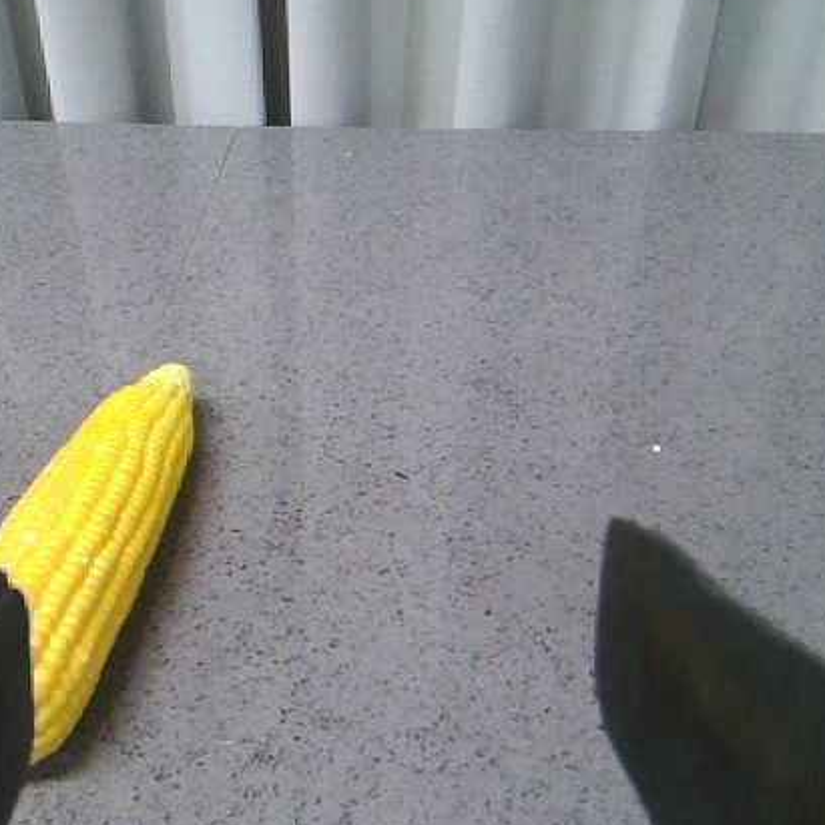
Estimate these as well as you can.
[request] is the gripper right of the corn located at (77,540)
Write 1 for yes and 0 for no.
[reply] 1
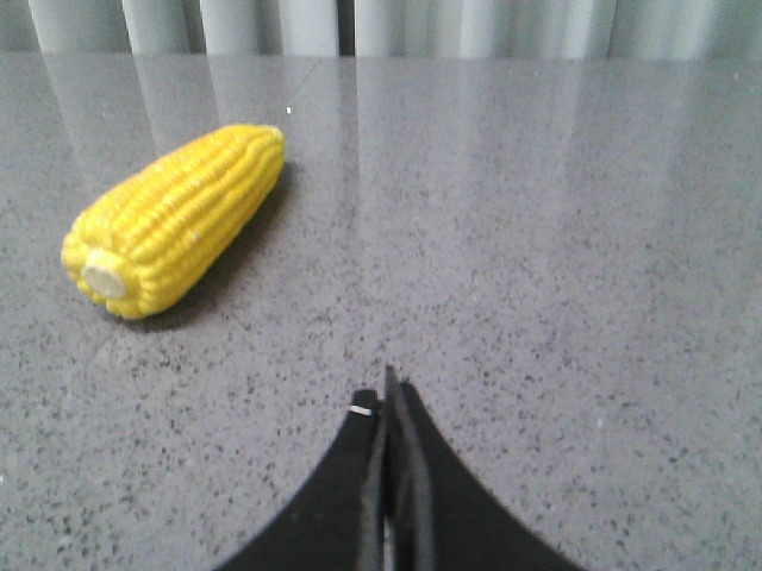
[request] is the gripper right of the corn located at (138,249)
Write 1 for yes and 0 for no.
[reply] 1
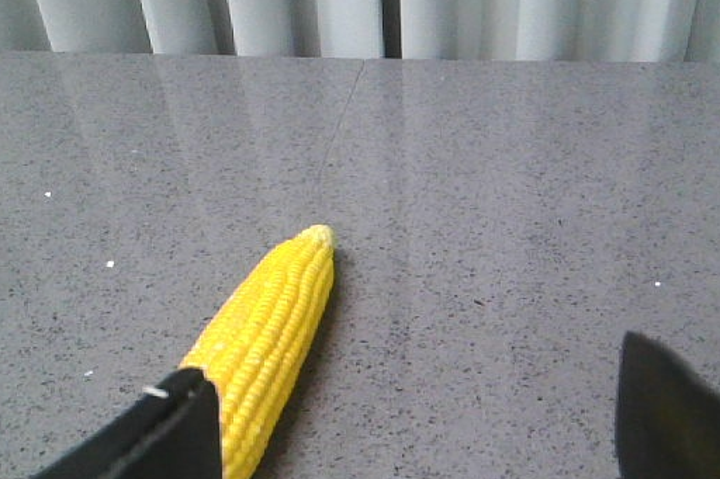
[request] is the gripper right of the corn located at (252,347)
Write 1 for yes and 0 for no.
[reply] 1
